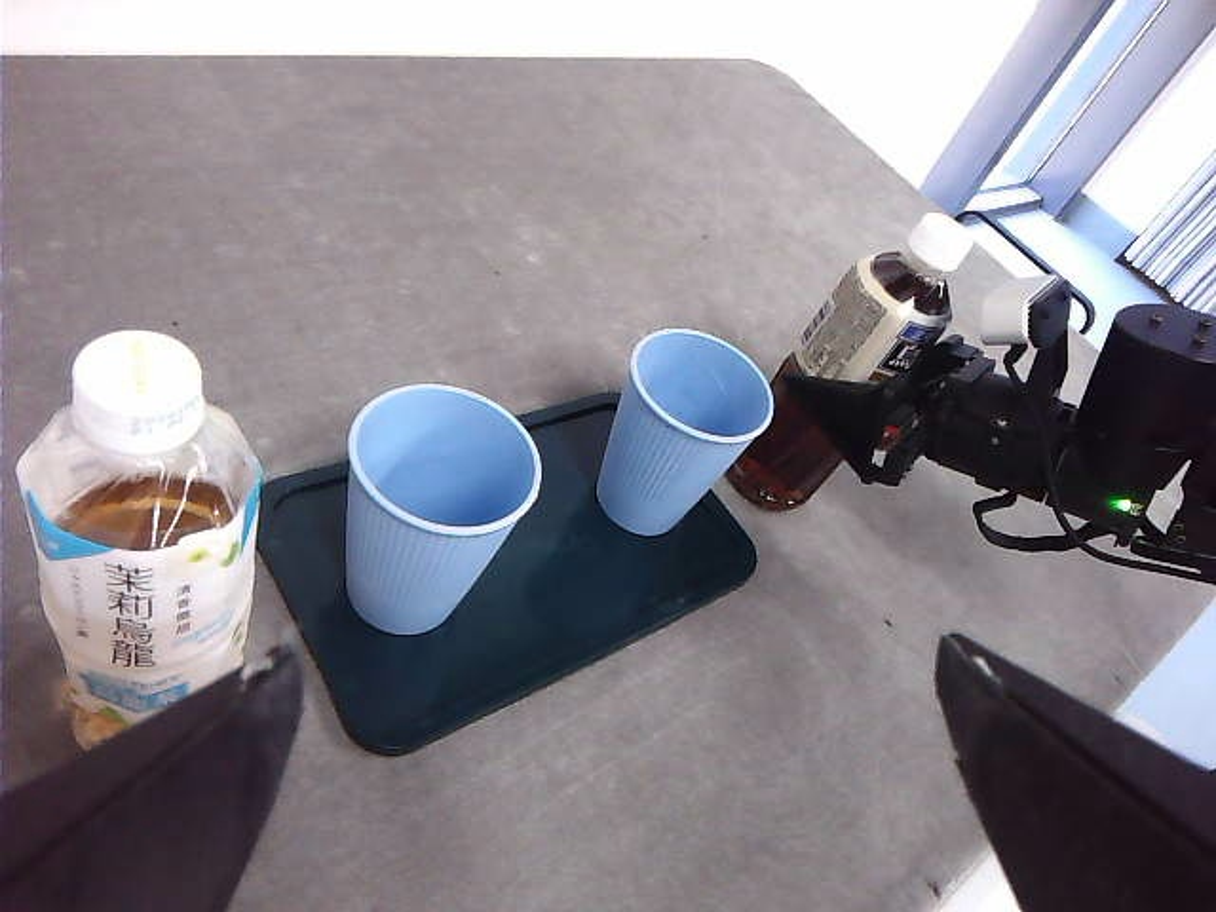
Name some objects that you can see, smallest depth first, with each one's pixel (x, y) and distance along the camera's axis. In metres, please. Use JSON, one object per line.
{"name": "clear plastic tea bottle", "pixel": [141, 494], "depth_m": 0.240}
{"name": "light blue cup", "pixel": [441, 475], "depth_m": 0.427}
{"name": "black tray", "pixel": [569, 588], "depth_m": 0.486}
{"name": "light blue cup", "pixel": [690, 403], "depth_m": 0.519}

